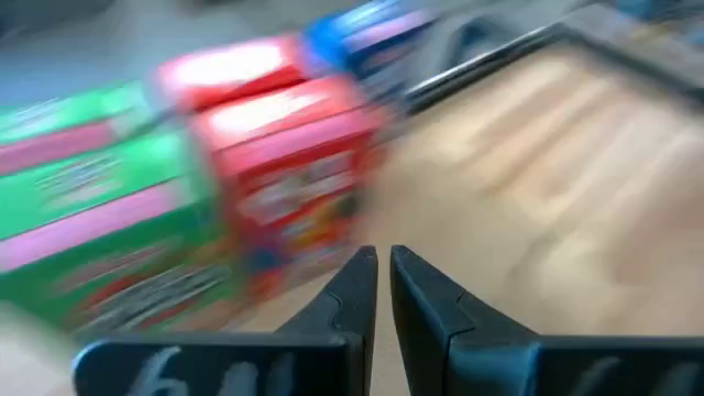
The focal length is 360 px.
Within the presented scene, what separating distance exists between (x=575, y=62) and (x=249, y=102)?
23.55 inches

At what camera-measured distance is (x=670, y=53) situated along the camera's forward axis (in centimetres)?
57.6

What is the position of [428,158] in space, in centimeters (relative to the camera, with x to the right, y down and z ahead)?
(6.7, -3.9, 32.6)

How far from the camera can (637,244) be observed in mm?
341

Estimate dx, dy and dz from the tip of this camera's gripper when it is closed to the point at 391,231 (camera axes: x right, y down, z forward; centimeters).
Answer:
(1.7, 0.4, 16.2)

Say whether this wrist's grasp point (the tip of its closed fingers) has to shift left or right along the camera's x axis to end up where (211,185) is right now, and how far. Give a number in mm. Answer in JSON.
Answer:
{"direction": "left", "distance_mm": 64}

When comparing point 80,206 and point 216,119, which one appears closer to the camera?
point 80,206

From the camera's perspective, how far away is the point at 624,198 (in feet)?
1.244

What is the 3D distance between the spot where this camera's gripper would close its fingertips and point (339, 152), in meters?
0.067

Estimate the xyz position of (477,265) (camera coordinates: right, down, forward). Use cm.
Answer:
(9.0, 4.6, 25.9)

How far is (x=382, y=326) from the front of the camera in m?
0.226

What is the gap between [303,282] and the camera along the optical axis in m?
0.236

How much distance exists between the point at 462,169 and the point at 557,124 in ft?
0.559

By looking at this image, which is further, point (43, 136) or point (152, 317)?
point (152, 317)

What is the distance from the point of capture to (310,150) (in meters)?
0.149

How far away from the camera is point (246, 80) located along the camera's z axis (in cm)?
17.1

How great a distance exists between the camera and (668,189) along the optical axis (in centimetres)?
39.4

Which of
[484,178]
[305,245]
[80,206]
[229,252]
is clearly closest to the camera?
[80,206]

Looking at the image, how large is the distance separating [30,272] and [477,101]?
1.554 ft

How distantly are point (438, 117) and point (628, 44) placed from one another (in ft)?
1.342

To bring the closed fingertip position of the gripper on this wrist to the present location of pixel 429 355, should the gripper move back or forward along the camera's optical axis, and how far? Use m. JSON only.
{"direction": "back", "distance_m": 0.040}

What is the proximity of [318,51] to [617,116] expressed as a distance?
46.1 cm

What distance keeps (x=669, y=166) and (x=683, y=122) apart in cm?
11.7

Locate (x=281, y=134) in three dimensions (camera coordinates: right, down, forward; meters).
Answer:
(-0.031, -0.028, 0.149)

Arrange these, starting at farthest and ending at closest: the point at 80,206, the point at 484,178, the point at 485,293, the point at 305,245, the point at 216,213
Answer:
the point at 484,178 → the point at 485,293 → the point at 305,245 → the point at 216,213 → the point at 80,206

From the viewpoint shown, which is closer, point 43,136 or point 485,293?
point 43,136

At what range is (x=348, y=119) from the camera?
160mm
